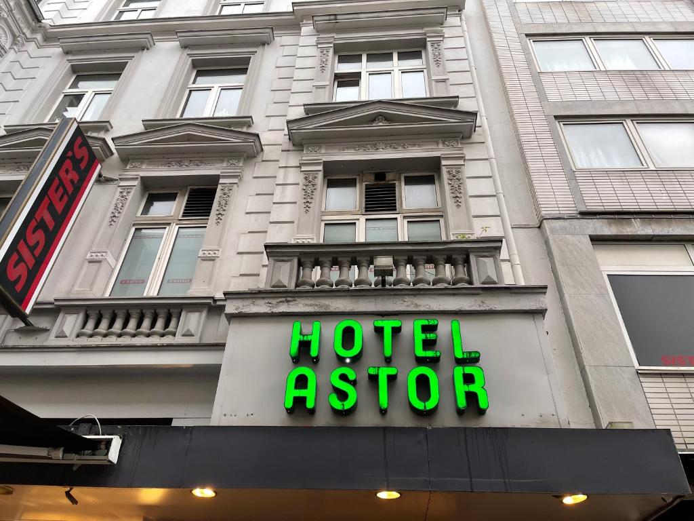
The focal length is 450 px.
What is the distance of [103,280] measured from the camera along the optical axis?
821 centimetres

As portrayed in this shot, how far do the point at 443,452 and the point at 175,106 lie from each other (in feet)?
33.8

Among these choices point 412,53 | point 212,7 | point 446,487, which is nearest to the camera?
point 446,487

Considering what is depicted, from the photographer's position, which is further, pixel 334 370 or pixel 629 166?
pixel 629 166

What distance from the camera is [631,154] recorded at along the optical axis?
30.8 ft

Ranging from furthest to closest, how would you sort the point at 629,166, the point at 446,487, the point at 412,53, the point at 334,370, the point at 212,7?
the point at 212,7 > the point at 412,53 > the point at 629,166 > the point at 334,370 > the point at 446,487

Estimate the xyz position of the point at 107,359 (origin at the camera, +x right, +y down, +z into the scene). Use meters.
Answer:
(-3.68, 1.53, 6.92)

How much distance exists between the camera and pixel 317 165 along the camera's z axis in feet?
30.5

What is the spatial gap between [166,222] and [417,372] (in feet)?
20.7

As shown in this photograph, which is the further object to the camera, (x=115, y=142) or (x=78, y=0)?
(x=78, y=0)

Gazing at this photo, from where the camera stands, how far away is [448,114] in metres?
9.30

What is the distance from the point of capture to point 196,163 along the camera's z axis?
32.2 feet

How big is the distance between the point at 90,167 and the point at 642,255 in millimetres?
10506

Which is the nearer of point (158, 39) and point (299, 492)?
point (299, 492)

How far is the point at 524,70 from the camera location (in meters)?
10.9

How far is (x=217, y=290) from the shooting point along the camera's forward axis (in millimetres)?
7781

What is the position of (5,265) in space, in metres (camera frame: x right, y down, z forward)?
(-5.03, 0.07, 6.62)

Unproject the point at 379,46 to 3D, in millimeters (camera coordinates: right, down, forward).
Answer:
(878, -5710, 12016)

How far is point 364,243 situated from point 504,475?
3.60 metres

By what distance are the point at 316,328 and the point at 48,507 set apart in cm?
404

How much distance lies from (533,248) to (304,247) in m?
4.12

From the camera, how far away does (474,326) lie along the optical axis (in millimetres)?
6066

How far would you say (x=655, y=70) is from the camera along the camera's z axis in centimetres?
1068
